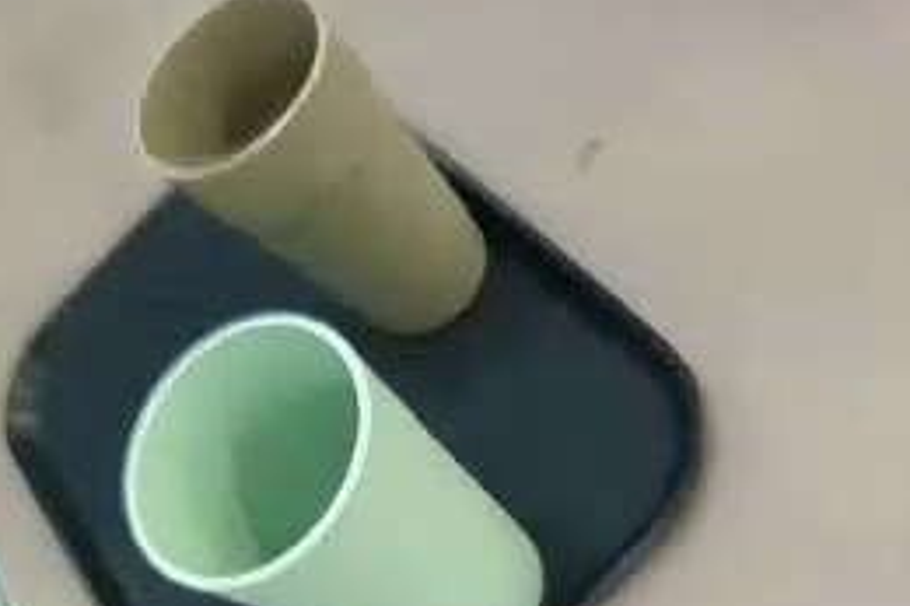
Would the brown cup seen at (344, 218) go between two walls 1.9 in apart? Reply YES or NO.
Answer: NO.
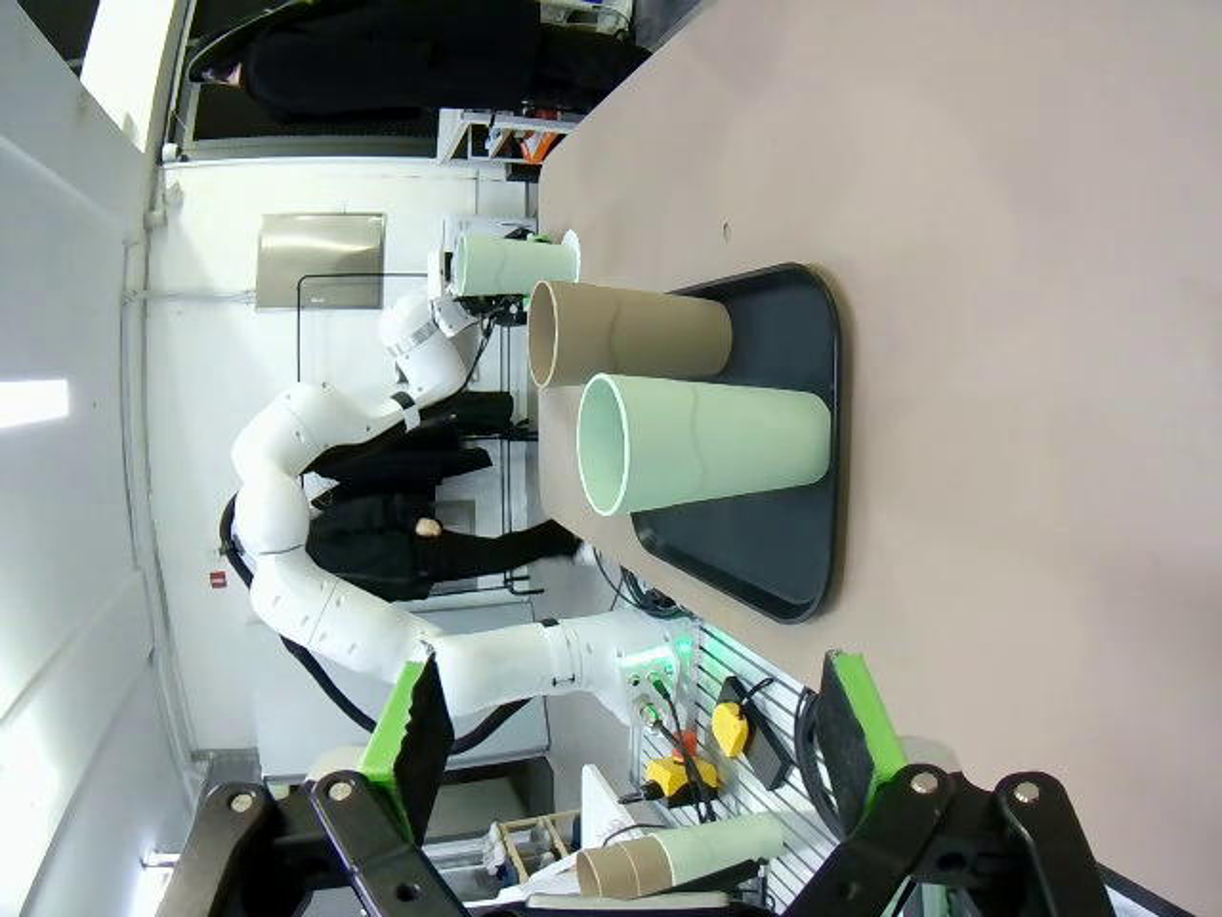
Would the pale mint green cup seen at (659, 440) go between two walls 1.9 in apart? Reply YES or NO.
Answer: NO.
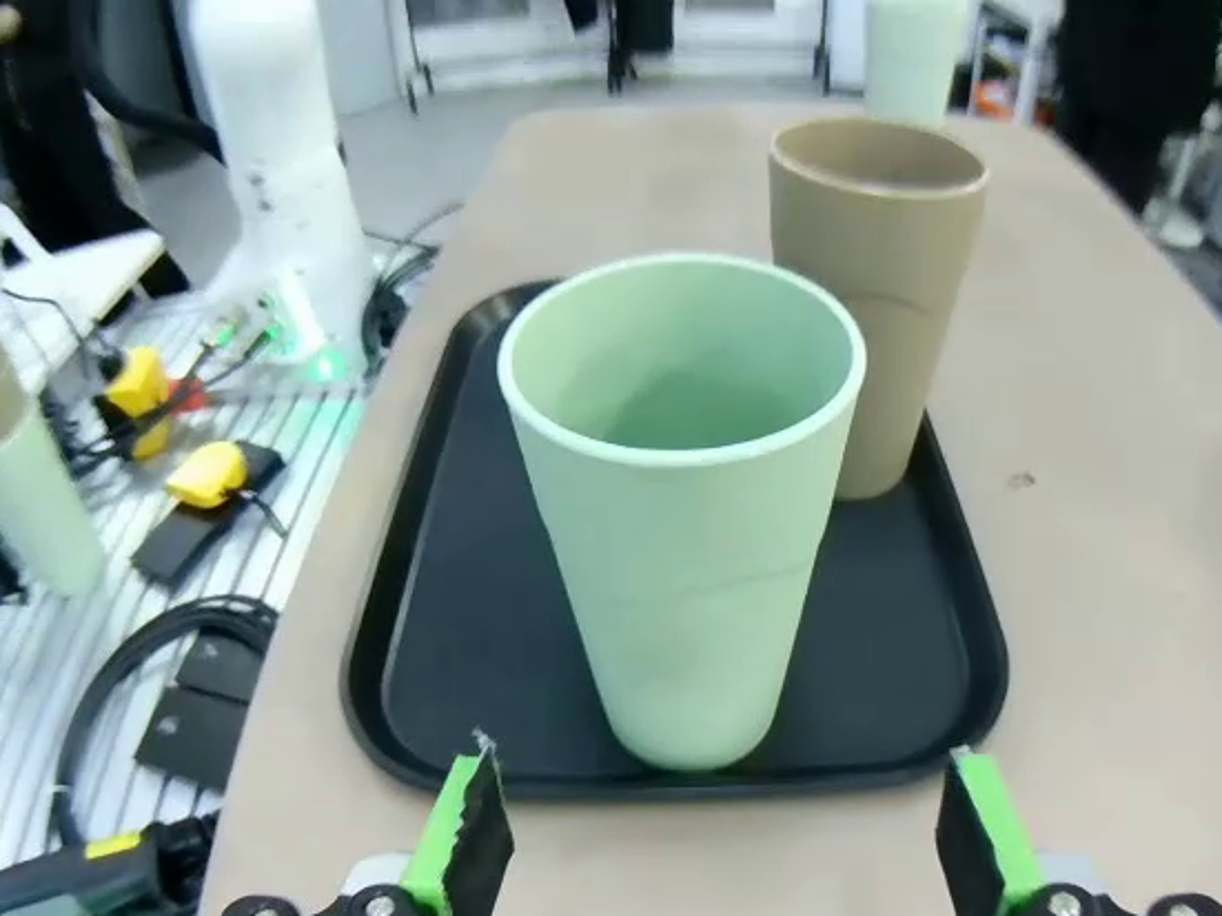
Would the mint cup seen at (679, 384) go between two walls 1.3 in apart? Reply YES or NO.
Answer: NO.
